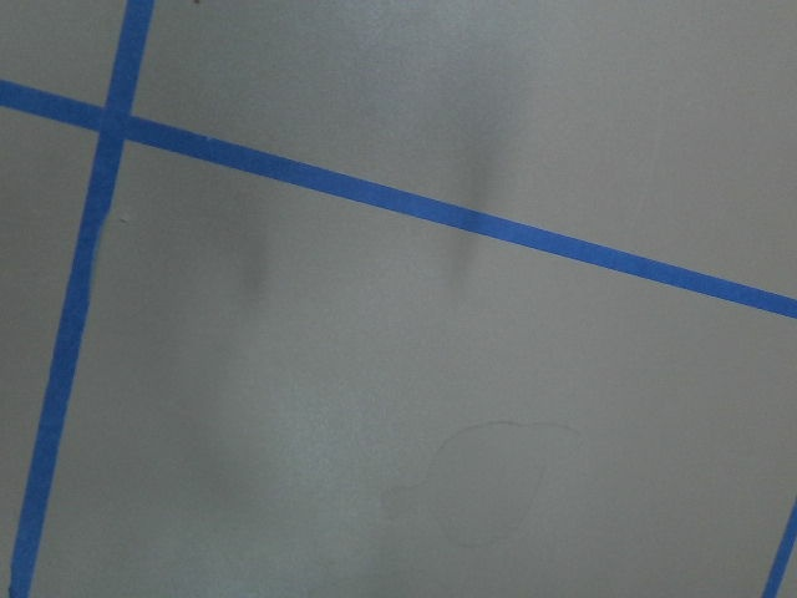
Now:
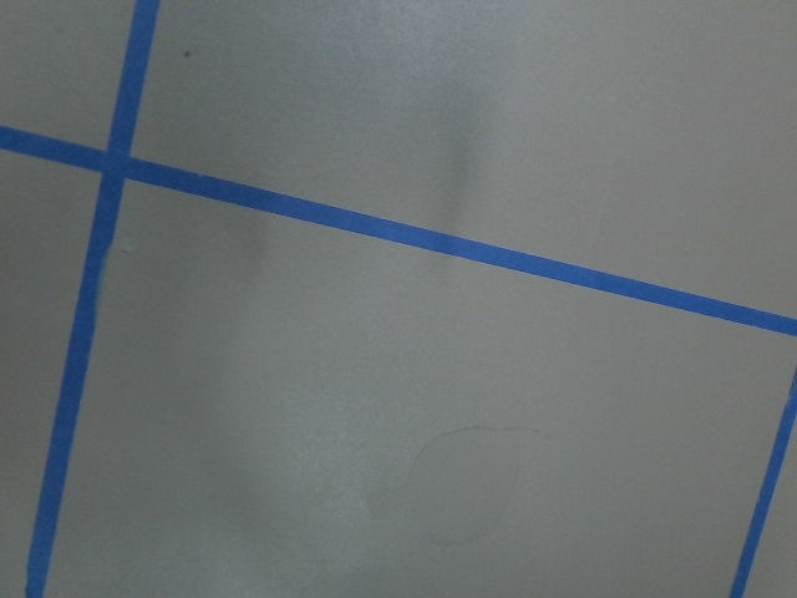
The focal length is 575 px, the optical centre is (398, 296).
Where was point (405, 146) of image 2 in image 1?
[435, 112]
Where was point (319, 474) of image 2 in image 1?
[331, 469]
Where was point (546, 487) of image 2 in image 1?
[573, 488]
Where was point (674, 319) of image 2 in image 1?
[716, 311]
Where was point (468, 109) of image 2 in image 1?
[505, 73]
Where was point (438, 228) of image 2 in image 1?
[468, 205]
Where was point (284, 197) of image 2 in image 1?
[301, 165]
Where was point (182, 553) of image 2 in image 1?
[181, 552]
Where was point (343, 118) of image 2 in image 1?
[367, 80]
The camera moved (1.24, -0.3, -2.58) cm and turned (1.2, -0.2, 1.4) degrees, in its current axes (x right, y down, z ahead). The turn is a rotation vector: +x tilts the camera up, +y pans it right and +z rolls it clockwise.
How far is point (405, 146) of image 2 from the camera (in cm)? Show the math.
In image 1: (435, 112)
Lens distortion: small
Corrected for the turn = (435, 112) rotated by (-1.2, 0.2, -1.4) degrees = (432, 124)
Parallax in x = 432 - 405 = 27 px
Pixels from centre = 432 - 398 = 34 px
Depth = (focal length * move right - pixels from centre * move ahead) / parallax = (575 * 1.24 - 34 * (-2.58)) / 27 = (713 - (-87.72)) / 27 = 800.72 / 27 = 29.7 cm
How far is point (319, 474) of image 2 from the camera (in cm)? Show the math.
In image 1: (331, 469)
Lens distortion: small
Corrected for the turn = (331, 469) rotated by (-1.2, 0.2, -1.4) degrees = (337, 484)
Parallax in x = 337 - 319 = 18 px
Pixels from centre = 337 - 398 = -61 px
Depth = (focal length * move right - pixels from centre * move ahead) / parallax = (575 * 1.24 - (-61) * (-2.58)) / 18 = (713 - 157.38) / 18 = 555.62 / 18 = 30.9 cm
